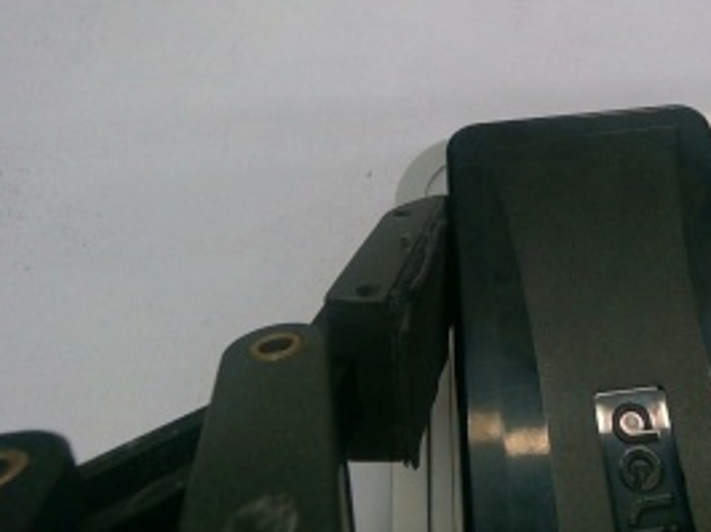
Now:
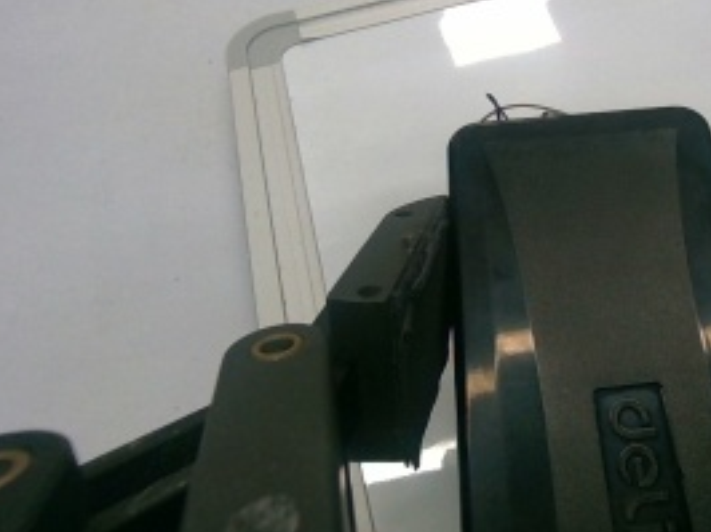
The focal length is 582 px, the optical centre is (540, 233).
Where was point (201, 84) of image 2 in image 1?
[354, 209]
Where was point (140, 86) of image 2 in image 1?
[274, 195]
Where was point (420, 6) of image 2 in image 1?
hidden
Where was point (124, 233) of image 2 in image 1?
hidden
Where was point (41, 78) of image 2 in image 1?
[160, 153]
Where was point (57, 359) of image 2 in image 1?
out of view
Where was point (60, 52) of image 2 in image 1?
[189, 114]
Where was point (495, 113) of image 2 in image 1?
out of view
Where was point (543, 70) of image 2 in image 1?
out of view
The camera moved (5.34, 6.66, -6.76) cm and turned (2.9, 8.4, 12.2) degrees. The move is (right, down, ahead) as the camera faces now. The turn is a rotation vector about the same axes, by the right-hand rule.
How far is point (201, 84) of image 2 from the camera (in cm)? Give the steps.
Match in image 1: (354, 209)
Lens distortion: small
Corrected for the turn = (354, 209) rotated by (-2.9, -8.4, -12.2) degrees = (257, 289)
Parallax in y = 289 − 84 = 205 px
Pixels from centre = 289 − 233 = 56 px
Depth = (focal length × move down − pixels from centre × move ahead) ÷ parallax = (582 × 6.66 − 56 × (-6.76)) ÷ 205 = (3876.12 − (-378.56)) ÷ 205 = 4254.68 ÷ 205 = 20.8 cm
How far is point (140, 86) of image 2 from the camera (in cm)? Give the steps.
Match in image 1: (274, 195)
Lens distortion: small
Corrected for the turn = (274, 195) rotated by (-2.9, -8.4, -12.2) degrees = (164, 294)
Parallax in y = 294 − 86 = 208 px
Pixels from centre = 294 − 233 = 61 px
Depth = (focal length × move down − pixels from centre × move ahead) ÷ parallax = (582 × 6.66 − 61 × (-6.76)) ÷ 208 = (3876.12 − (-412.36)) ÷ 208 = 4288.48 ÷ 208 = 20.6 cm
